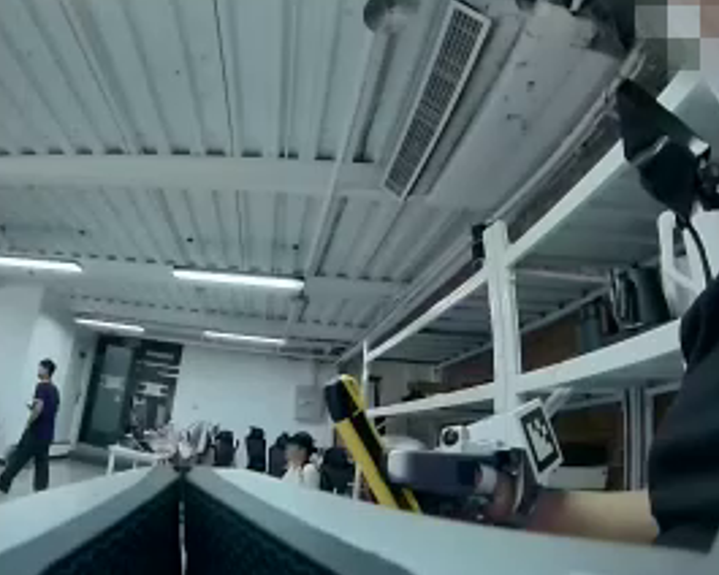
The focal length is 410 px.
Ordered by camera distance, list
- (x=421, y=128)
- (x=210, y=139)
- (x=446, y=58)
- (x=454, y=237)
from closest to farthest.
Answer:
(x=446, y=58), (x=421, y=128), (x=210, y=139), (x=454, y=237)

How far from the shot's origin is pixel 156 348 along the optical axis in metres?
5.06

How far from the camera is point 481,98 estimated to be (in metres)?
1.90

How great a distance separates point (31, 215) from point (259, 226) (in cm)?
230.6

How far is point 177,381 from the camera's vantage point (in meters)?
5.05

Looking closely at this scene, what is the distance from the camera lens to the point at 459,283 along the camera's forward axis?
3.71 metres

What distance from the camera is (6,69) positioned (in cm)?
147.8

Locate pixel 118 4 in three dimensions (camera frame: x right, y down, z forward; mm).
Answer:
(-946, -1284, 1344)

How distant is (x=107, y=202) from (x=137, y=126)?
115.3cm

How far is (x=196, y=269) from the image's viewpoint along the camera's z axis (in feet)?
11.46

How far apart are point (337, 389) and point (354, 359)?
18.000ft

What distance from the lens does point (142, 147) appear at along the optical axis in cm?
233.5

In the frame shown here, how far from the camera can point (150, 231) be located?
3.48 m

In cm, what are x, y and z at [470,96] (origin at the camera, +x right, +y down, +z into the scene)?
(54.9, -84.5, 188.2)

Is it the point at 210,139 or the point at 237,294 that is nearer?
the point at 210,139

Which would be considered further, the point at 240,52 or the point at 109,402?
the point at 109,402

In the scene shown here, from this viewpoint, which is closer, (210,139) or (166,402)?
(210,139)

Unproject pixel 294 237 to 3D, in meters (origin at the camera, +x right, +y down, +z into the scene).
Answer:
(-0.559, -0.447, 3.659)

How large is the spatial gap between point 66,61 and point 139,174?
92.2 centimetres

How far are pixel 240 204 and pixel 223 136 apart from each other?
82.4 centimetres

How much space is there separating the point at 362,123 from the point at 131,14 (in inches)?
54.36

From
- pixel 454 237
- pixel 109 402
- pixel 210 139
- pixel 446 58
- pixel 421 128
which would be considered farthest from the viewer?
pixel 109 402

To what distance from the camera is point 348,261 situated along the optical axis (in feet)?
13.97
